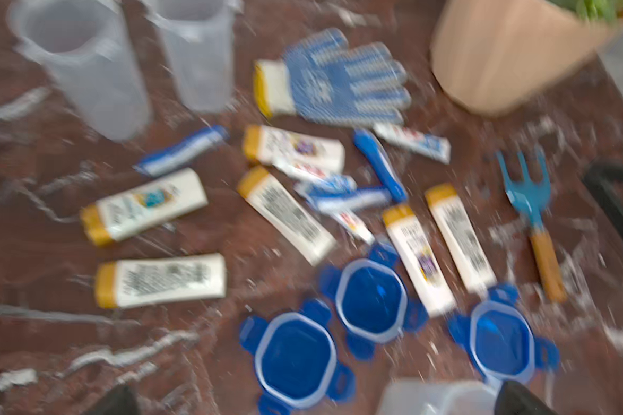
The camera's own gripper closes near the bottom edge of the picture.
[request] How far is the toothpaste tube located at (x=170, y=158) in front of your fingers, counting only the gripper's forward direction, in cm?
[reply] Estimated 32.8 centimeters.
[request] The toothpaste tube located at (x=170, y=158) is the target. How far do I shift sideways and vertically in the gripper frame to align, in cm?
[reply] To center the toothpaste tube located at (x=170, y=158) on the tool axis, the gripper moves 16.7 centimeters to the left and 5.8 centimeters down.
